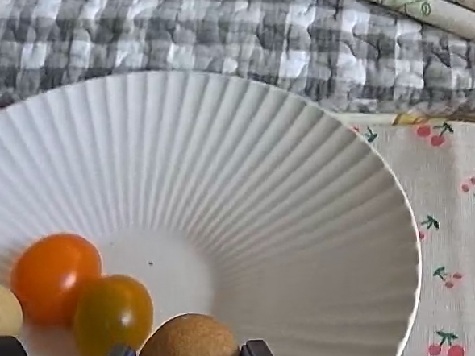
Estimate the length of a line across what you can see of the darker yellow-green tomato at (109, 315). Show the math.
True size ≈ 3.1 cm
Edges: (72, 329), (152, 301)
Size in pixels = √((152 - 72)² + (329 - 301)²) = 85 px
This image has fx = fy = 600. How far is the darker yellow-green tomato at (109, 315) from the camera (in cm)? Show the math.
Depth = focal length · true size / size in pixels = 600 · 3.1 / 85 = 21.9 cm
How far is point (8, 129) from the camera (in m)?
0.278
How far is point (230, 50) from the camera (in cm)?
31.9
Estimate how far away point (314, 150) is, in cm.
24.6
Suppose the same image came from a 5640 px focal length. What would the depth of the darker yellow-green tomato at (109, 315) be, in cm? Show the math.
Depth = focal length · true size / size in pixels = 5640 · 3.1 / 85 = 205.7 cm
